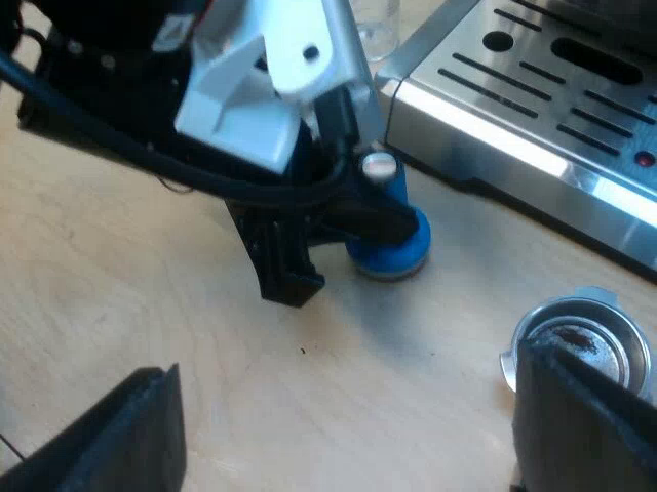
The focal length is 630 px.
Operator: Say which is nearer to the lens: the point at [74, 40] or the point at [266, 261].
Robot: the point at [74, 40]
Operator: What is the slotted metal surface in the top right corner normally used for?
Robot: Catching drips and spills
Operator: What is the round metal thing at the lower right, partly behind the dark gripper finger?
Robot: It looks like a metal portafilter basket from an espresso machine.
Operator: Order the point at [598, 347] and the drip tray at [534, 92] by distance to the camera: which is closest?
Robot: the point at [598, 347]
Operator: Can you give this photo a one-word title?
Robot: Robotics
Operator: Which object lies further away from the lens, the point at [332, 104] or the point at [490, 157]?
Robot: the point at [490, 157]
Operator: Does the gap between the lens and the point at [567, 270] exceed 70 centimeters? Write 1 for yes and 0 for no.
Robot: 0
